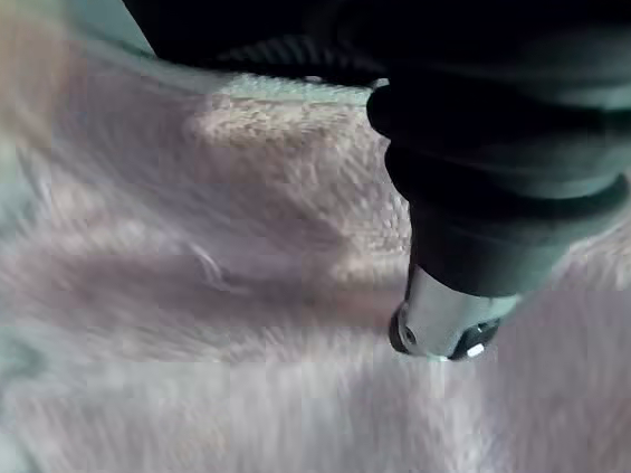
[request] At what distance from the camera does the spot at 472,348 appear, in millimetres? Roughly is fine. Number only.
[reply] 84
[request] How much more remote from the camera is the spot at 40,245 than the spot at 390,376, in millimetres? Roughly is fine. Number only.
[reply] 21
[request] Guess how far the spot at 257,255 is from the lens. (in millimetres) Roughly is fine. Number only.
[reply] 114
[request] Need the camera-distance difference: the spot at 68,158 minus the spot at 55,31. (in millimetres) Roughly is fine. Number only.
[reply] 30
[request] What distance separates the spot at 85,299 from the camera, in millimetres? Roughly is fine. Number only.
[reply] 119
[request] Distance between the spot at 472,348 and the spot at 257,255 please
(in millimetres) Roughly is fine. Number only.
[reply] 70
